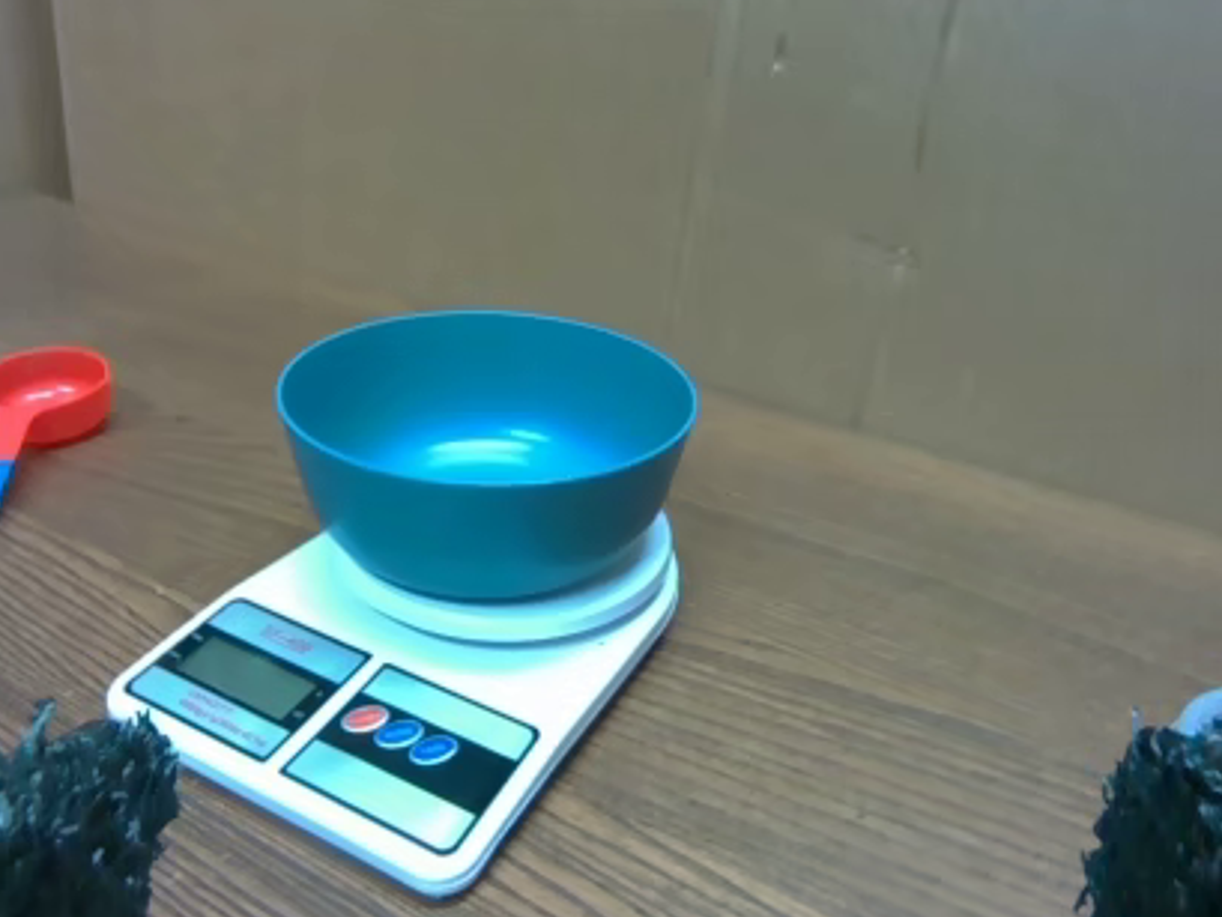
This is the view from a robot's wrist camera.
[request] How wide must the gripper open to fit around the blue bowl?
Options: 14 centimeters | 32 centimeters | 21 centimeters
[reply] 14 centimeters
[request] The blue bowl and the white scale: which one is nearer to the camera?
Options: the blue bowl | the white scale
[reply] the white scale
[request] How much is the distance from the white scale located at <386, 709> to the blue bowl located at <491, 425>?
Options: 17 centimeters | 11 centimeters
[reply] 17 centimeters
